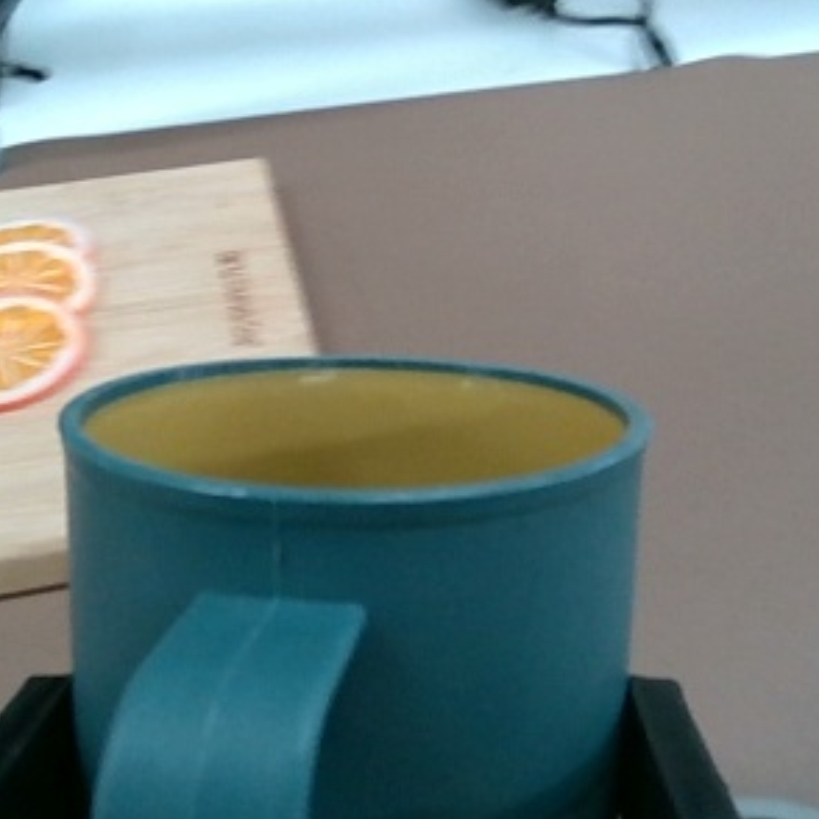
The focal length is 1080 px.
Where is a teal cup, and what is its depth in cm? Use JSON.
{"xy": [349, 566], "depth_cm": 11.1}
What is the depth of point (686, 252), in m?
0.474
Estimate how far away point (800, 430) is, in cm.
37.7
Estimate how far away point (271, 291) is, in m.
0.422
